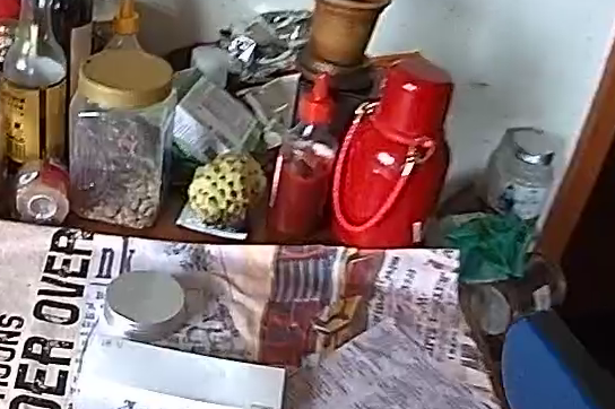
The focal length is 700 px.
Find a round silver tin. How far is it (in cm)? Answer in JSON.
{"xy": [146, 302], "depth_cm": 56.6}
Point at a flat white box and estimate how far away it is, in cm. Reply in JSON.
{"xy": [189, 388], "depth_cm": 49.2}
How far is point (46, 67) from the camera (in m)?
0.685
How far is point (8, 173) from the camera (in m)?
0.678
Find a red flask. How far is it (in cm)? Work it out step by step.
Pixel: (392, 157)
Edges: (344, 141), (447, 167)
Size in the image = sqrt((447 - 344)**2 + (167 - 141)**2) = 106 px
Real size ~ 9.8 cm
Distance = focal length * real size / size in the image = 700 * 9.8 / 106 = 64.7 cm
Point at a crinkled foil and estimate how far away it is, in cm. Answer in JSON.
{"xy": [275, 38], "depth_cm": 87.0}
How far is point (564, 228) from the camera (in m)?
1.067
